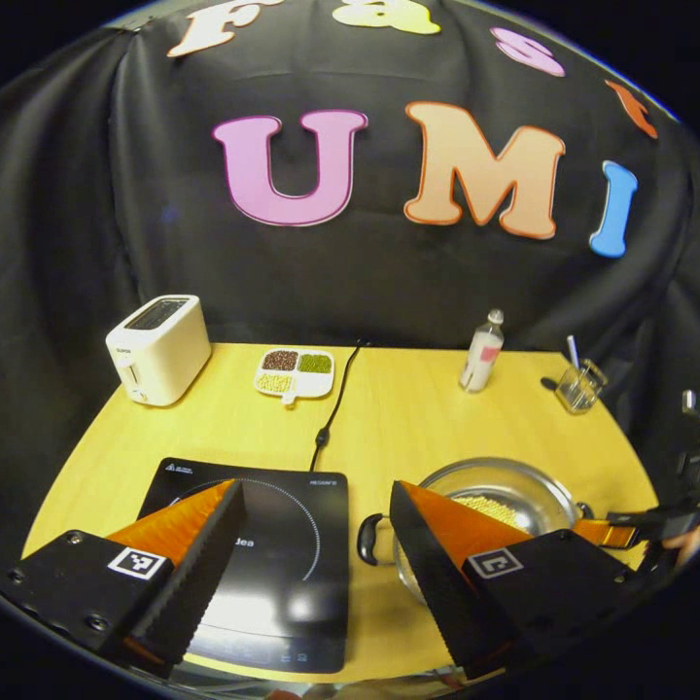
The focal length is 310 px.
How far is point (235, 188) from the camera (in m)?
0.52
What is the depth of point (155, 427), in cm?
50.2
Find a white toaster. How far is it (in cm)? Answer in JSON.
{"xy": [158, 338], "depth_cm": 49.0}
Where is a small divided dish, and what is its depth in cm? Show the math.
Location: (293, 370)
Edge pixels: (255, 376), (333, 376)
Size in the image = 333 − 255 = 78 px
Physical size ≈ 16.0 cm
Distance from the camera = focal length × physical size / size in the image = 310 × 16.0 / 78 = 63.6 cm
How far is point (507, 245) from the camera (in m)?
0.51
